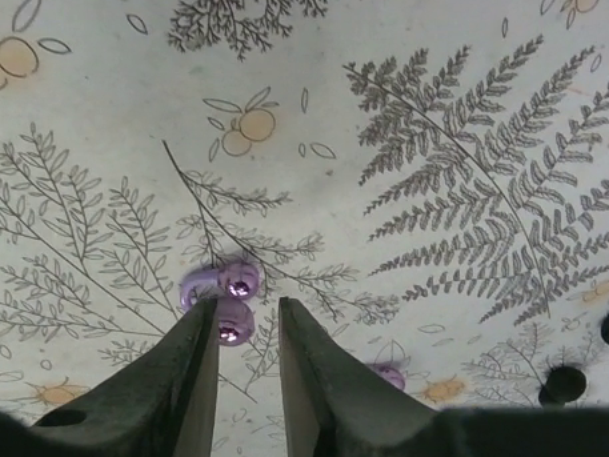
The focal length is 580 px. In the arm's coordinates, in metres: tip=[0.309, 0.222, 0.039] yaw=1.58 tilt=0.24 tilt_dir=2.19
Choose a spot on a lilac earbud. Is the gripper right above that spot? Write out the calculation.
Lilac earbud: at (235, 279)
Where the gripper would land: (225, 222)
Offset right in the picture ≈ 0.002 m
Offset up in the picture ≈ -0.022 m
Picture right, in the arm's axes = (cos(yaw), sin(yaw)) = (cos(1.58), sin(1.58)) = (-0.009, 1.000)
Picture up, in the arm's axes = (-sin(yaw), cos(yaw)) = (-1.000, -0.009)
Move = offset right × picture right + offset up × picture up = 0.002 × (-0.009, 1.000) + (-0.022) × (-1.000, -0.009) = (0.022, 0.002) m
Goal = tip + move = (0.309, 0.222) + (0.022, 0.002) = (0.331, 0.224) m
Distance to move = √(0.022² + 0.002²) = 0.022 m
Lined up (within 0.02 m)? 0.022 ≥ 0.02, so no
